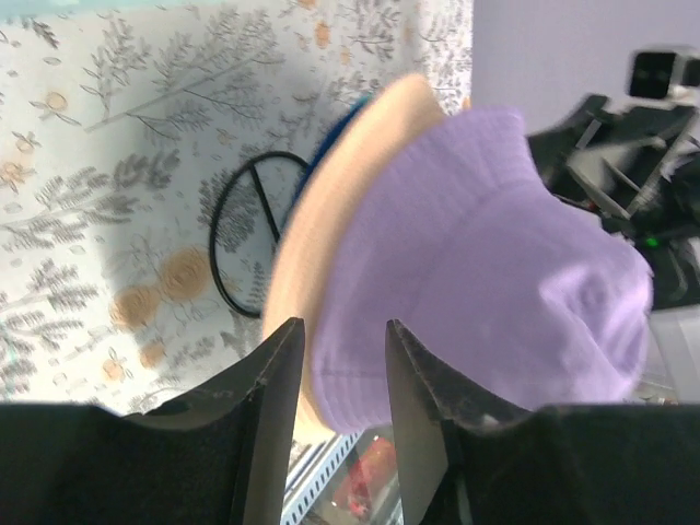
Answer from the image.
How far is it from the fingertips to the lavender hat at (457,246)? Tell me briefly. The lavender hat at (457,246) sits 9.5 cm from the gripper's fingertips.
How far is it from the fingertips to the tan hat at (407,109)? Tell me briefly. The tan hat at (407,109) sits 14.4 cm from the gripper's fingertips.
